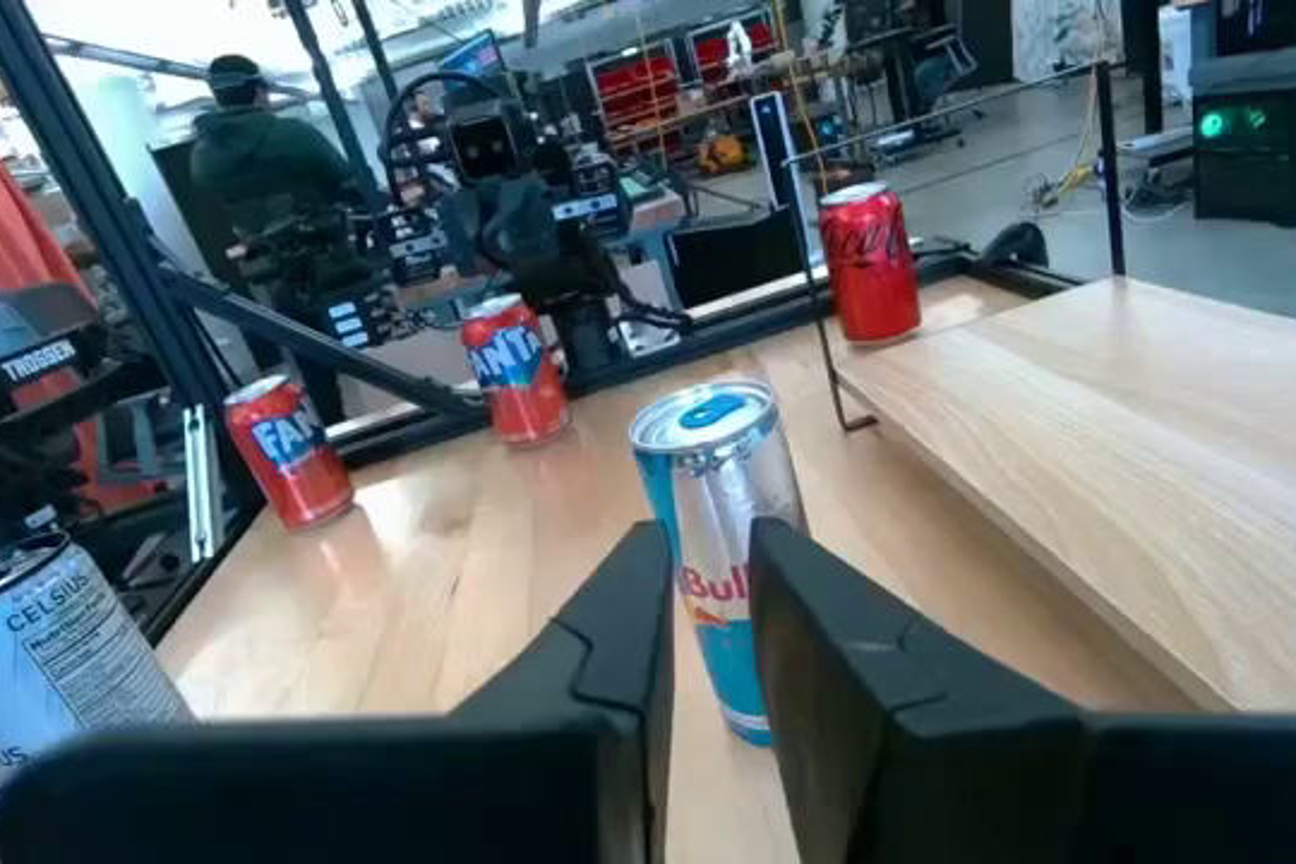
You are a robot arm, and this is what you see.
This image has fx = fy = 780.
* **the red can seen at x=270, y=416-the white can seen at x=30, y=656 closer to camera:** the white can
* **physical length of the red can seen at x=270, y=416:** 122 millimetres
* **the red can seen at x=270, y=416 grasp width:** 61 millimetres
